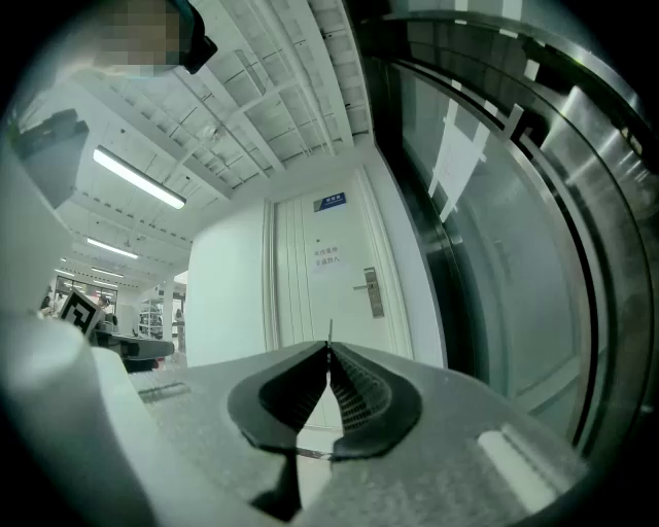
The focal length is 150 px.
The z-distance from the camera to the surface at (448,311) is 0.7 m.
The estimated distance from the surface at (253,318) to the surface at (209,142) is 1.9 m.
As the crow flies, the surface at (234,323) to the surface at (218,336) is 0.3 m.
The surface at (196,237) and the surface at (448,311) are 3.1 m apart.
The range offset of the surface at (196,237) beyond the surface at (218,336) is 0.7 m.
